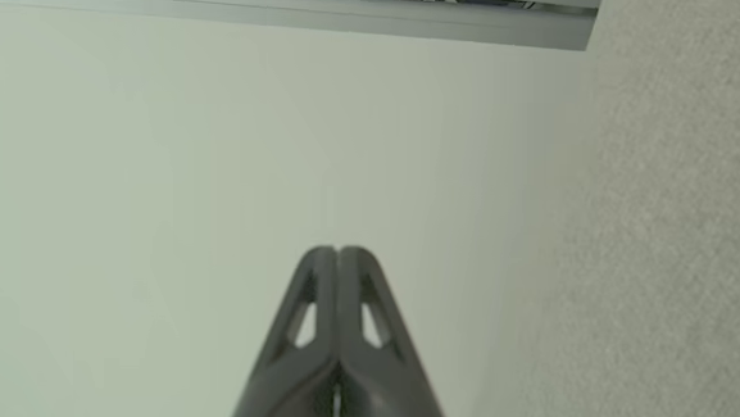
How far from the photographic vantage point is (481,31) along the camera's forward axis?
66.2 centimetres

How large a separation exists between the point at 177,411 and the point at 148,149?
0.492 metres

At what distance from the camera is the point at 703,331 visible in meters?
0.219

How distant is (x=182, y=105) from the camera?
699mm

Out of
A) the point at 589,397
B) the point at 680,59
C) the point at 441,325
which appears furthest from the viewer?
the point at 441,325

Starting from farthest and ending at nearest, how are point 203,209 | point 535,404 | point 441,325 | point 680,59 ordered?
1. point 441,325
2. point 203,209
3. point 535,404
4. point 680,59

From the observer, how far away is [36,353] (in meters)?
0.921

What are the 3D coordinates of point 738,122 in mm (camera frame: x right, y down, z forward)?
(123, -29, 214)

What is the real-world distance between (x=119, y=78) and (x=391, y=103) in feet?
0.982

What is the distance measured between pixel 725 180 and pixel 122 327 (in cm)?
85.0

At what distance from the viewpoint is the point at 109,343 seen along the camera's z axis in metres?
0.911

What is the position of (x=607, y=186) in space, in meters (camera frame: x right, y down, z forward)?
(0.114, -0.011, 0.308)

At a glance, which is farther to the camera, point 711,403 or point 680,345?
point 680,345

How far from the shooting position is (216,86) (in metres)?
0.687

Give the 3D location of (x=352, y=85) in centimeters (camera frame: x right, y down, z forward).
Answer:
(-2.0, -13.5, 68.9)

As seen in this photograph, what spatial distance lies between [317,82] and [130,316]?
0.453 meters

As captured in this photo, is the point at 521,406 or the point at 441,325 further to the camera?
the point at 441,325

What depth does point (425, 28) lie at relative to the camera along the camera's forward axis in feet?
2.159

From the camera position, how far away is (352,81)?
0.687 meters

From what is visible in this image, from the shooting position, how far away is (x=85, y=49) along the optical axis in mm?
660

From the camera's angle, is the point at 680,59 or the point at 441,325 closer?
the point at 680,59

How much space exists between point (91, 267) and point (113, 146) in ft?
0.654

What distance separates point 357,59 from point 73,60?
305 mm
